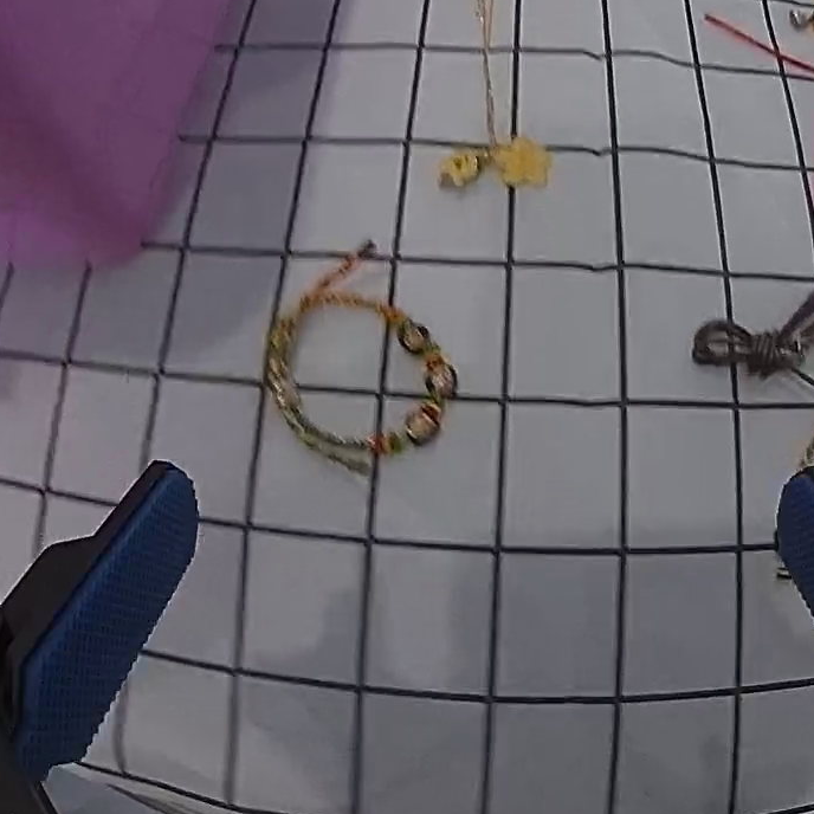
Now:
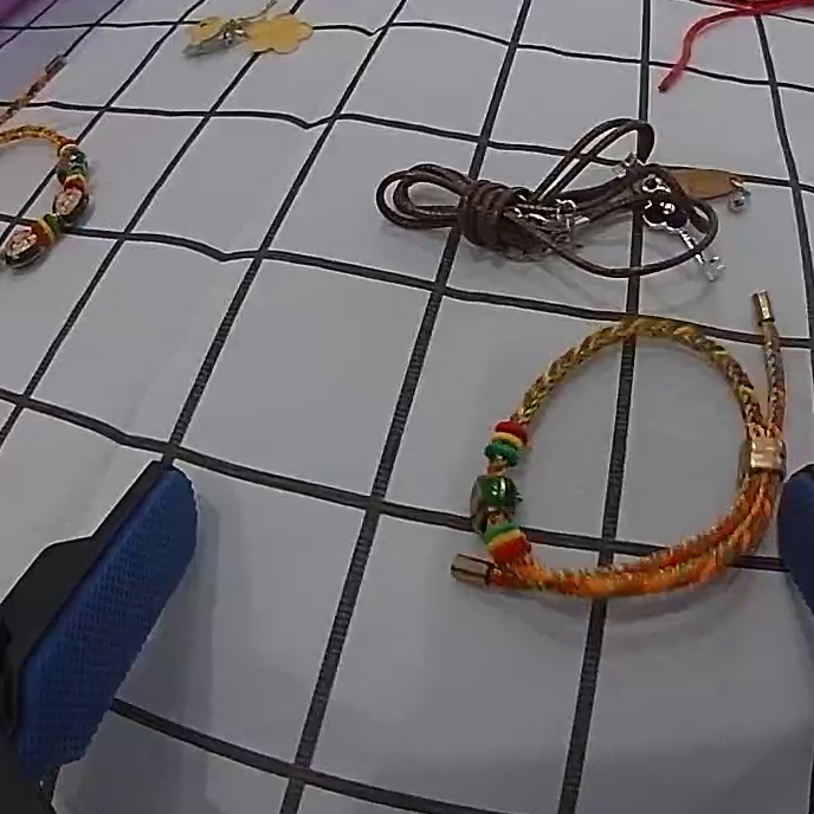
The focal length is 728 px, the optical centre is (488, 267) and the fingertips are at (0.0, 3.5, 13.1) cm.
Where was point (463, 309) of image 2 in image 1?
[750, 417]
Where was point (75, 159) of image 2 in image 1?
[419, 332]
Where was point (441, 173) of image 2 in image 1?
[729, 327]
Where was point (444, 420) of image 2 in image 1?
[760, 493]
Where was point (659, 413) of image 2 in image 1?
out of view
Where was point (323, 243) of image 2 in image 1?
[660, 386]
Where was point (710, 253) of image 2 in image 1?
out of view
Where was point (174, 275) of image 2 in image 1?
[570, 431]
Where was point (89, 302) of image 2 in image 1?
[509, 465]
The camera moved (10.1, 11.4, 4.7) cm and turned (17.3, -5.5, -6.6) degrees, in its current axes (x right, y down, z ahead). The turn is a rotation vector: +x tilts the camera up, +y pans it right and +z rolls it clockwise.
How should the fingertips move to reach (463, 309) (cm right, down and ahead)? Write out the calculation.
Match in image 1: (750, 417)
Lens distortion: large, but it has little effect on this depth
Corrected for the turn = (750, 417) rotated by (-17.3, 5.5, 6.6) degrees = (836, 723)
Parallax in y = 723 − 309 = 414 px
Pixels from centre = 723 − 267 = 456 px
Depth = (focal length × move down − pixels from centre × move ahead) / parallax = (728 × 11.4 − 456 × 4.7) / 414 = (8299.2 − 2143.2) / 414 = 6156 / 414 = 14.9 cm
Right of the camera = (x − centre x) × depth / focal length = (463 − 488) × 14.9 / 728 = -0.5 cm
Down from the camera = (y − centre y) × depth / focal length = (309 − 267) × 14.9 / 728 = 0.9 cm
From the fingertips = (right, down, depth) − fingertips = (-0.5, 0.9, 14.9) − (0.0, 3.5, 13.1) = (-0.5, -2.6, 1.8) cm
If I closed now, would that point be between the fingertips? no
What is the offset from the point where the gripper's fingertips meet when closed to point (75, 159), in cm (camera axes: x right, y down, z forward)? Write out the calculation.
Match in image 1: (419, 332)
Lens distortion: large, but it has little effect on this depth
Corrected for the turn = (419, 332) rotated by (-17.3, 5.5, 6.6) degrees = (466, 561)
Parallax in y = 561 − 159 = 402 px
Pixels from centre = 561 − 267 = 294 px
Depth = (focal length × move down − pixels from centre × move ahead) / parallax = (728 × 11.4 − 294 × 4.7) / 402 = (8299.2 − 1381.8) / 402 = 6917.4 / 402 = 17.2 cm
Right of the camera ≈ -11.2 cm
Down from the camera ≈ -2.9 cm
From the fingertips = (right, down, depth) − fingertips = (-11.2, -2.9, 17.2) − (0.0, 3.5, 13.1) = (-11.2, -6.4, 4.1) cm
If I closed now, would that point be between the fingertips? no
